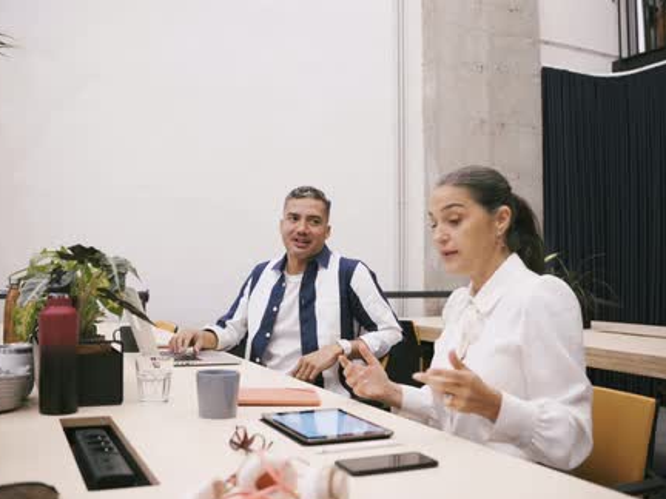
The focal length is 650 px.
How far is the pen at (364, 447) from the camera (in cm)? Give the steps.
Edges: (316, 453), (399, 442)
True size parallel to the image plane ~ 14.2 cm
Size in the image = sqrt((399 - 316)**2 + (453 - 442)**2) = 84 px
Depth = focal length * true size / size in the image = 650 * 14.2 / 84 = 109.9 cm
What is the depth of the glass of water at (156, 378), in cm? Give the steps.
Edges: (154, 355), (154, 402)
True size parallel to the image plane ~ 10.8 cm
Size in the image = 402 - 355 = 47 px
Depth = focal length * true size / size in the image = 650 * 10.8 / 47 = 149.4 cm
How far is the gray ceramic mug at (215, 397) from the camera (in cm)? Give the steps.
Edges: (217, 368), (217, 419)
True size parallel to the image plane ~ 10.4 cm
Size in the image = 419 - 368 = 51 px
Depth = focal length * true size / size in the image = 650 * 10.4 / 51 = 132.5 cm
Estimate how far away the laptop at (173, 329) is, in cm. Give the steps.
Edges: (137, 296), (245, 352)
True size parallel to the image plane ~ 39.4 cm
Size in the image = sqrt((245 - 137)**2 + (352 - 296)**2) = 122 px
Depth = focal length * true size / size in the image = 650 * 39.4 / 122 = 209.9 cm
